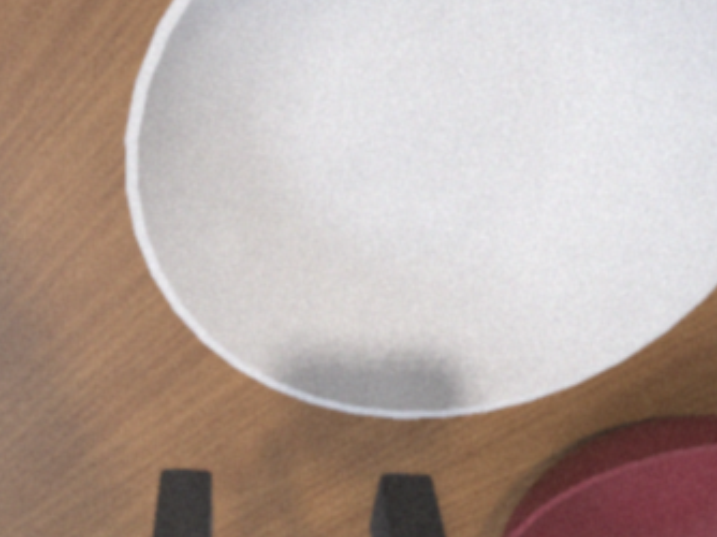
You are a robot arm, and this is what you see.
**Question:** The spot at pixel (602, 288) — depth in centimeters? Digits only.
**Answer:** 23.8

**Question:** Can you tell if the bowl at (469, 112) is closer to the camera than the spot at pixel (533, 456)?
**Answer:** Yes.

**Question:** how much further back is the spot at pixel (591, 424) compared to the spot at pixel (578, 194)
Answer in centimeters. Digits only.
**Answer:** 7.4

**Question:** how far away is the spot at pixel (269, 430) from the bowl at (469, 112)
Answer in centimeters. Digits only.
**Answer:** 16.0

